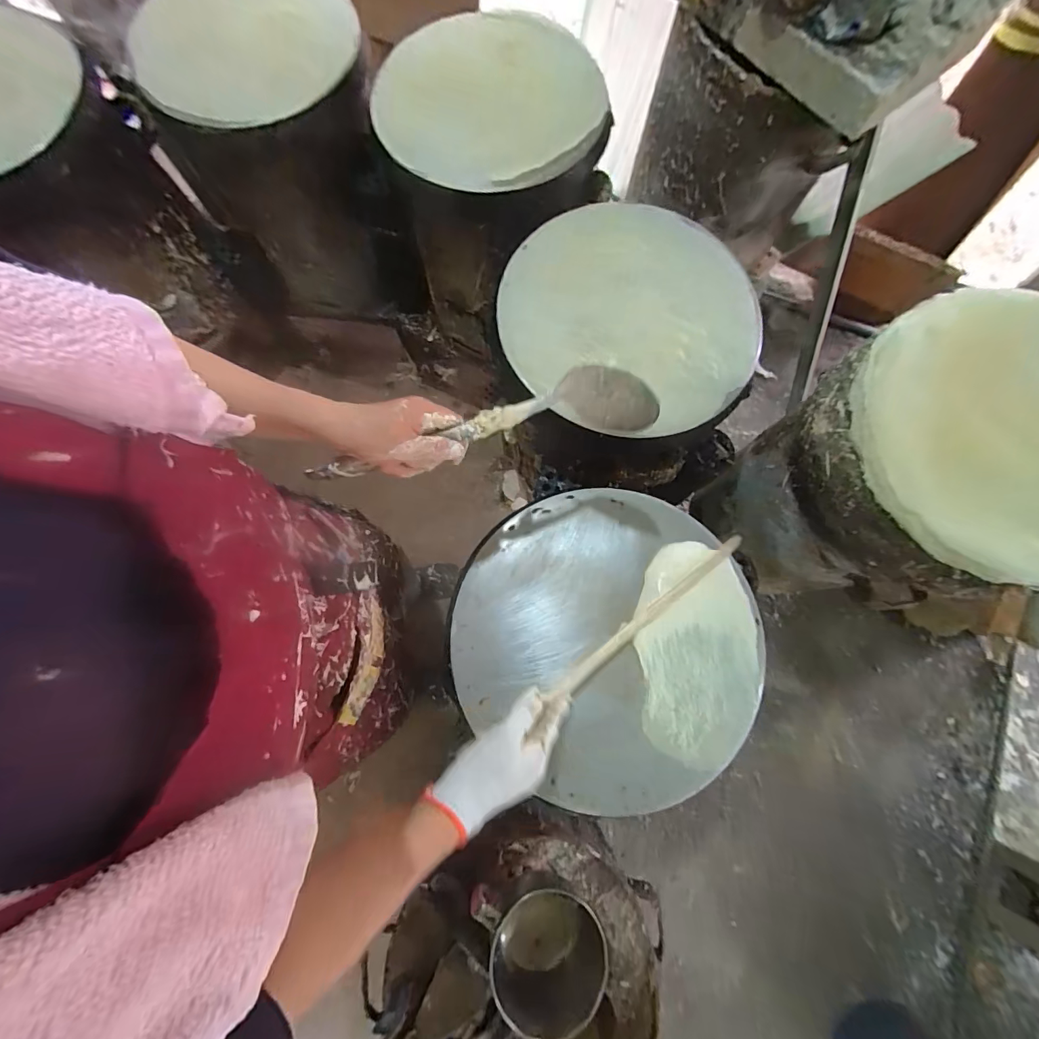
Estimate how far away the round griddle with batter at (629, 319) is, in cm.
66.8
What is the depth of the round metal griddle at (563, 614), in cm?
56.0
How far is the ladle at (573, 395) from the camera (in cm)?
42.8
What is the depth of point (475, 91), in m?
0.716
